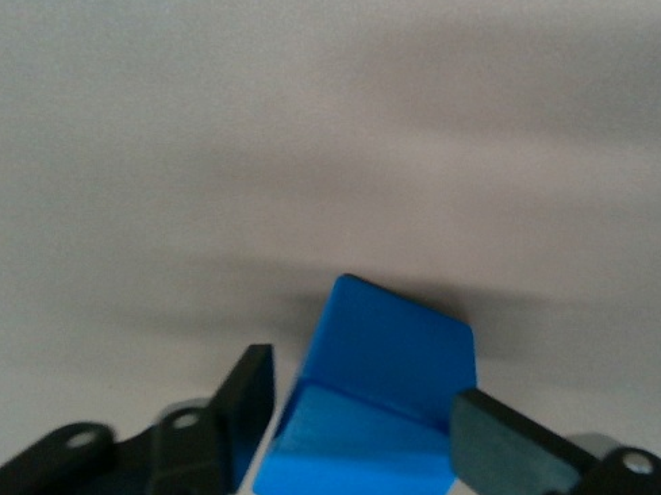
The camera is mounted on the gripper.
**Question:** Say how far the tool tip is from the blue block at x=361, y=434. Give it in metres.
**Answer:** 0.04

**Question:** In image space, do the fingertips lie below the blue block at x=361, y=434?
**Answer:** no

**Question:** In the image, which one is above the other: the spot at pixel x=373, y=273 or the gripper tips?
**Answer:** the spot at pixel x=373, y=273

